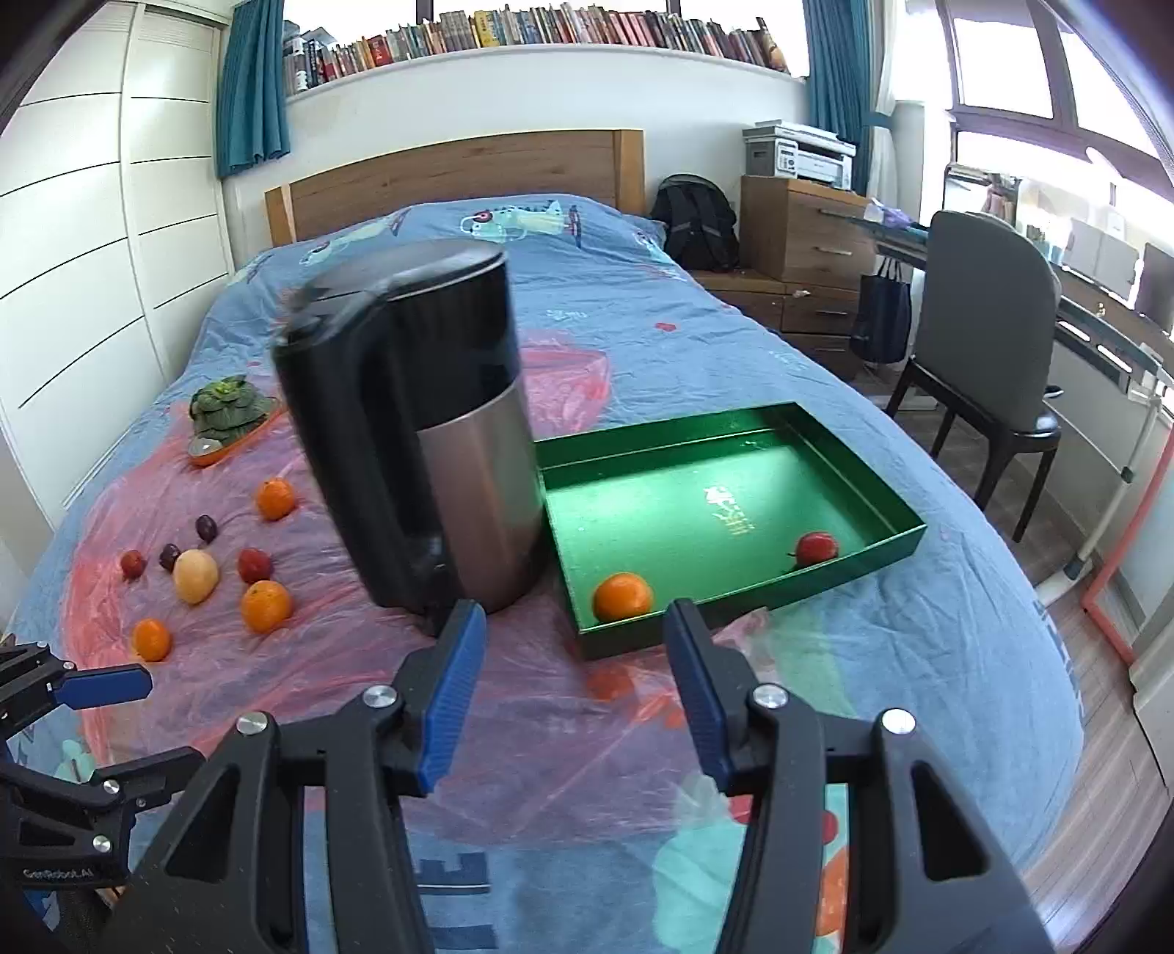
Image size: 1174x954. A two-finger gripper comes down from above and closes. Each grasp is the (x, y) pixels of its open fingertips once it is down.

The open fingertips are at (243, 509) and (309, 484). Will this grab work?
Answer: Yes

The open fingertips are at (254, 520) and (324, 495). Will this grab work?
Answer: No

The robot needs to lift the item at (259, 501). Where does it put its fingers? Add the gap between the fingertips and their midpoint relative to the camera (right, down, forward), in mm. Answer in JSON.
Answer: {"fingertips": [[244, 509], [307, 485]], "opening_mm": 81, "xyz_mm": [-309, 5, 395]}

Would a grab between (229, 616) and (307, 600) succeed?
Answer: Yes

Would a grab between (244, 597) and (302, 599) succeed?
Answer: Yes

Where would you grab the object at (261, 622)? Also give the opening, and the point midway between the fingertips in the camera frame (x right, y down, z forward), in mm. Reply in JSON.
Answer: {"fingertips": [[236, 602], [299, 615]], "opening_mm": 78, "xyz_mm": [-248, 93, 295]}

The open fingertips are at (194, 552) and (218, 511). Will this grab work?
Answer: Yes

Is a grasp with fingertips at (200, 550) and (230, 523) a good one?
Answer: No

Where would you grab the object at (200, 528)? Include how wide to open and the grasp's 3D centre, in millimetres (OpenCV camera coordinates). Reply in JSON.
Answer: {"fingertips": [[193, 543], [223, 519]], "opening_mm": 46, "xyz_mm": [-396, 42, 371]}

